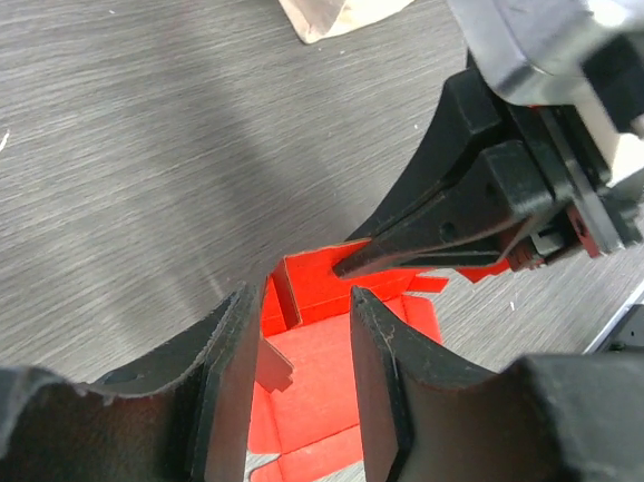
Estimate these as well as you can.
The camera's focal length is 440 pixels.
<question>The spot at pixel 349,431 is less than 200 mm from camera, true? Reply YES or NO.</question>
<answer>NO</answer>
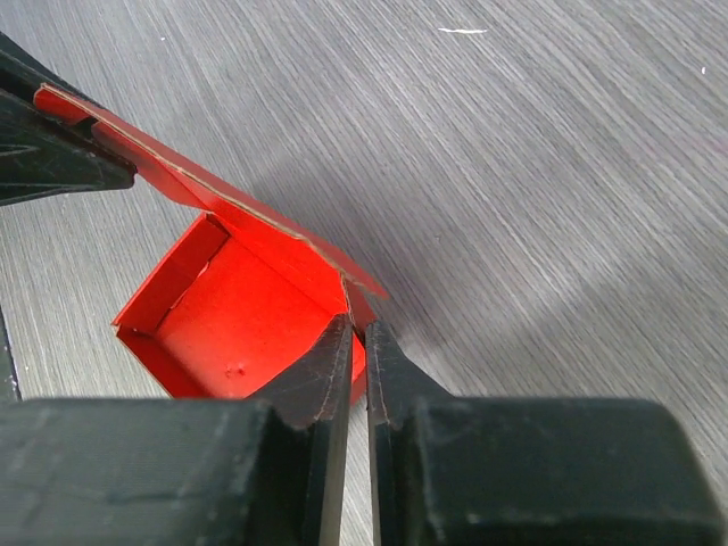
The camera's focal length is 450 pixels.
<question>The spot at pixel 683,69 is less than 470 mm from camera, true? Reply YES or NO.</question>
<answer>YES</answer>
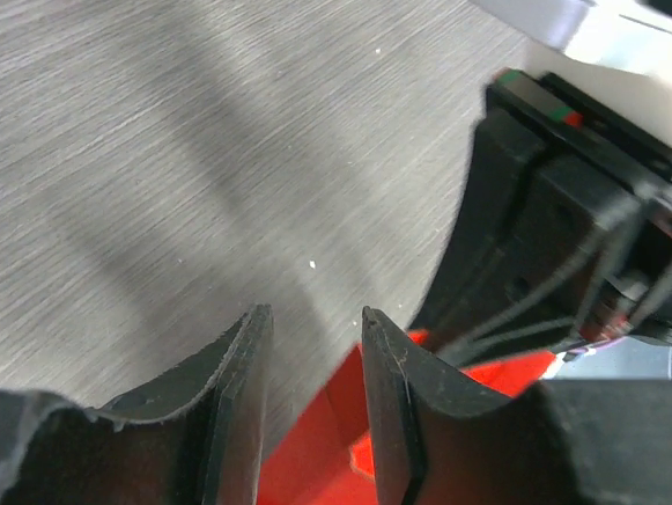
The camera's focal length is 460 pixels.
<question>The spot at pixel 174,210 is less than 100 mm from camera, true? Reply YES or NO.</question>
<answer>NO</answer>
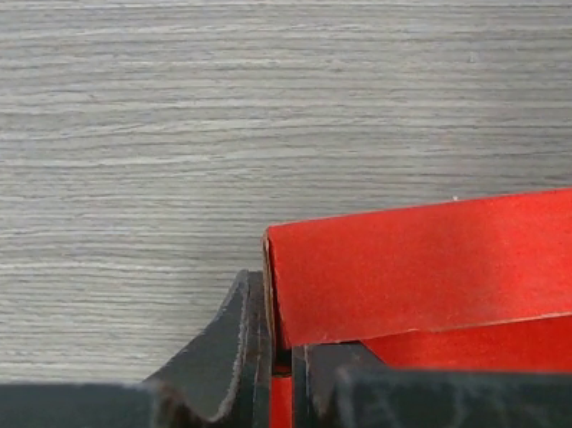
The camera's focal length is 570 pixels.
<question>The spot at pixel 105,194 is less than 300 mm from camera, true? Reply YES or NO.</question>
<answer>YES</answer>
